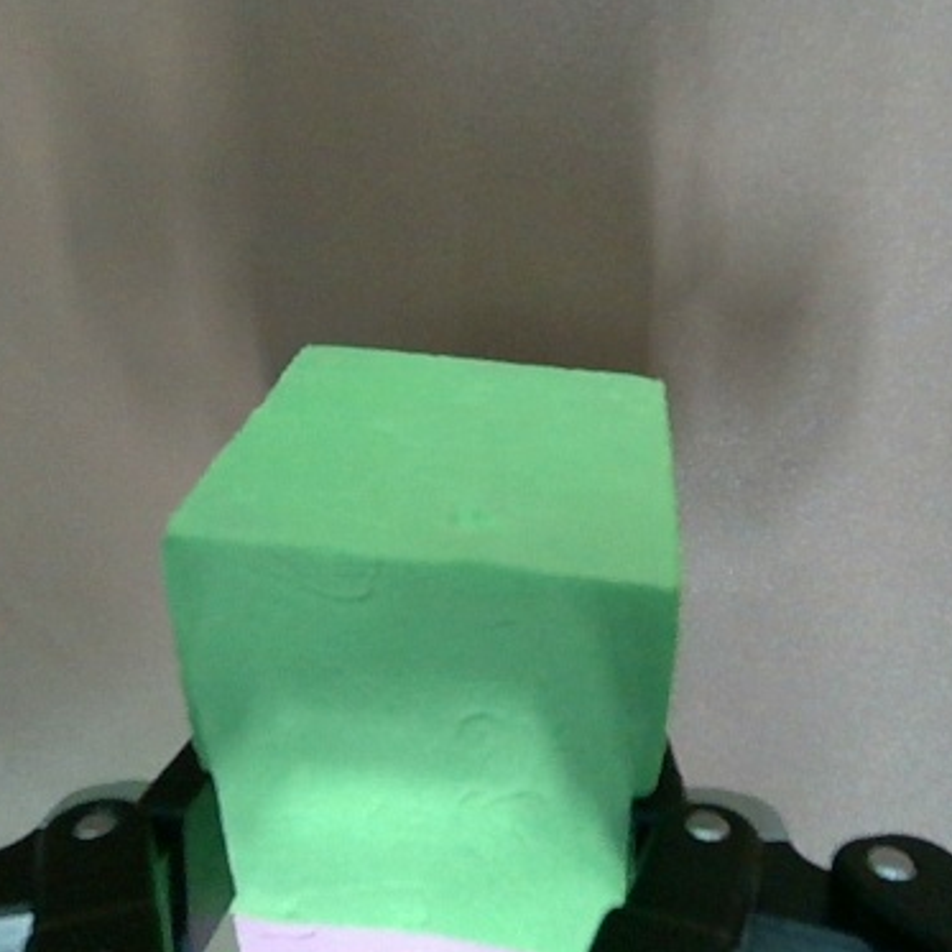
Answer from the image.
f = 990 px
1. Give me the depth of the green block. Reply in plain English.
Estimated at 4.5 inches.
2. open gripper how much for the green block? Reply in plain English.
That'd be about 2.3 inches.
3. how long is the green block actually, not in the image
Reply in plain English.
Probably 3.3 inches.
